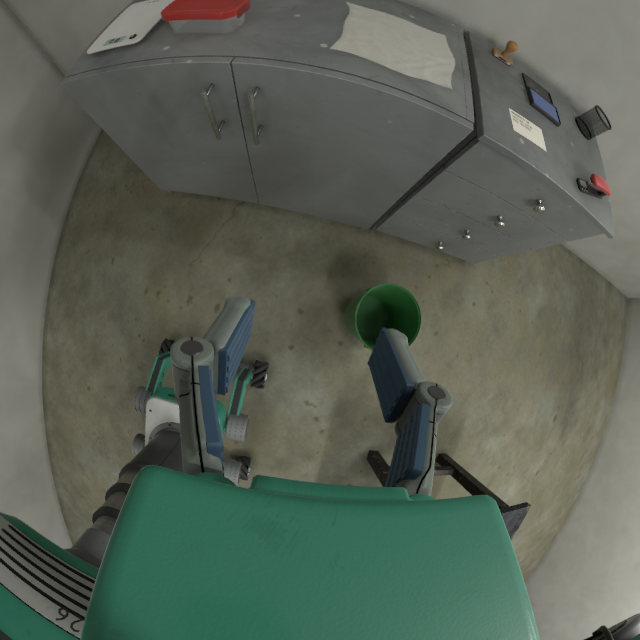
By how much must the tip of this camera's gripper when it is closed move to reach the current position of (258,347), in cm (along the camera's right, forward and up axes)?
(-25.0, 99.9, -10.1)

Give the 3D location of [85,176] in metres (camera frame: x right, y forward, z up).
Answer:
(-1.247, 0.978, 0.763)

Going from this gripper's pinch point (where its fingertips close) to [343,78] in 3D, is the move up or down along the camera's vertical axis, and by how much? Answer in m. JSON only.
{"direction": "up", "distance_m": 0.414}

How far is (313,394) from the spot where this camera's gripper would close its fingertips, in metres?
1.08

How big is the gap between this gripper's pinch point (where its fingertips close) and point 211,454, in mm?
74

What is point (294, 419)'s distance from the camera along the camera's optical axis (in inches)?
45.33

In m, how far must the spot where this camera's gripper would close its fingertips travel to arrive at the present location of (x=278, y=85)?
0.51

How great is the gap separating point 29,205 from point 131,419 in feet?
3.71

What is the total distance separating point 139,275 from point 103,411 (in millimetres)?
696

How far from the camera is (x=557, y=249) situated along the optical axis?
1338 mm

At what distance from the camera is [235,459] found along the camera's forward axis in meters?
1.12

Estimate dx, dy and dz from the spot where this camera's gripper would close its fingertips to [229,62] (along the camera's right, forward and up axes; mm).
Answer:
(-153, 192, 454)

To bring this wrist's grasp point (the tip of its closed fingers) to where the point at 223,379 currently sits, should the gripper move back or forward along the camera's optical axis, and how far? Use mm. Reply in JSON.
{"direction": "back", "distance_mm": 31}

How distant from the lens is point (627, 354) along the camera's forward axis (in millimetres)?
1465

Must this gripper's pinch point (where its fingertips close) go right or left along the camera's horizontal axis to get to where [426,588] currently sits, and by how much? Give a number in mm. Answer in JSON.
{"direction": "right", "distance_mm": 19}

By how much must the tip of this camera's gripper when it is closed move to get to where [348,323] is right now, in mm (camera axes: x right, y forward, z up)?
(110, 932, -2)

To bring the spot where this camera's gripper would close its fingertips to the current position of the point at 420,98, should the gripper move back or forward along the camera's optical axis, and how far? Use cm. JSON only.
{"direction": "forward", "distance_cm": 23.6}

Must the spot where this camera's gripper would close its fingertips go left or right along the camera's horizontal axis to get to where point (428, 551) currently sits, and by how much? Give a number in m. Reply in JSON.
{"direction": "right", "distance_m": 0.020}

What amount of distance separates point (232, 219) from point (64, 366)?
3.778 feet

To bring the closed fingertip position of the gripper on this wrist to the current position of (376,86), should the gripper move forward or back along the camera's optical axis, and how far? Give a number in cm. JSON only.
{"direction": "forward", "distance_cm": 22.4}
